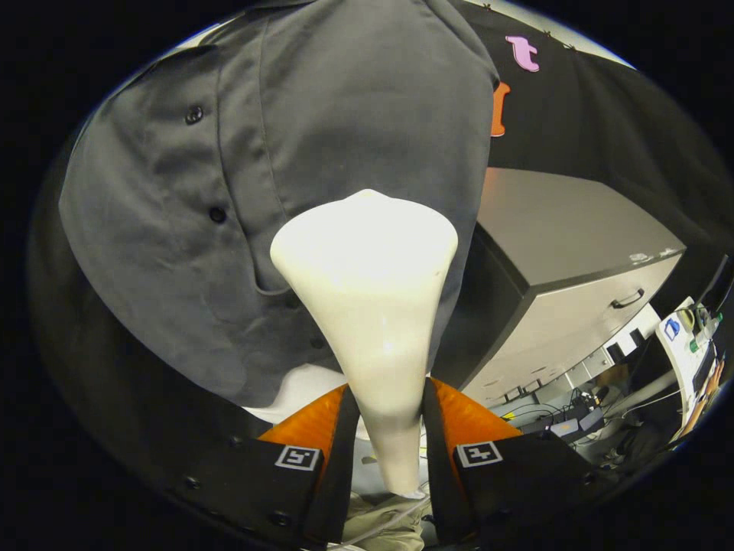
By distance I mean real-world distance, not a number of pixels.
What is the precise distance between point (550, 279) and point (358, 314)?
15.9 cm

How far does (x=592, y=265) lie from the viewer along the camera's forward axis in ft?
0.568

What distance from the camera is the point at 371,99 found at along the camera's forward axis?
0.131 m

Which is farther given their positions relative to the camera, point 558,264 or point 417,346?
point 558,264

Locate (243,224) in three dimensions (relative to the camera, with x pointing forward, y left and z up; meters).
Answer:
(0.170, 0.094, 0.044)

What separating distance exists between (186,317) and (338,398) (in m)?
0.197

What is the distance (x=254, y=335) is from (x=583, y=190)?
0.624 meters

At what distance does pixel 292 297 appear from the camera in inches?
8.49

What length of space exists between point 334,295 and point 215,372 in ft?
0.920

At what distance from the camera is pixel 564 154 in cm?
78.8

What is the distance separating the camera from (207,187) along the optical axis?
14.4 cm

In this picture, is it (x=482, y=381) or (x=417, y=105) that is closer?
(x=417, y=105)

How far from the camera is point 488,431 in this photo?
0.071 meters

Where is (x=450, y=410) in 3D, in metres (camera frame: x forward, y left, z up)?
(0.096, -0.038, -0.072)

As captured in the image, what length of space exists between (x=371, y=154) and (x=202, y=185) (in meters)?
0.124

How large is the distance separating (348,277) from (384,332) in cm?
3.5

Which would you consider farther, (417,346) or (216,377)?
(216,377)

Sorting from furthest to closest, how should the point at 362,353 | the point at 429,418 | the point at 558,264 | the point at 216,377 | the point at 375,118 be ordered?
1. the point at 216,377
2. the point at 558,264
3. the point at 375,118
4. the point at 362,353
5. the point at 429,418

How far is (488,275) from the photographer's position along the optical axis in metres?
0.221

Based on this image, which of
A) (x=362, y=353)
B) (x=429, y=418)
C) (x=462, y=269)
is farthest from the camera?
(x=462, y=269)

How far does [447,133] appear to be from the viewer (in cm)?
14.8

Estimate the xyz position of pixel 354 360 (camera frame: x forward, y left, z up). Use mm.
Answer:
(118, 7, -48)

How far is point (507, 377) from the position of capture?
38.5 cm
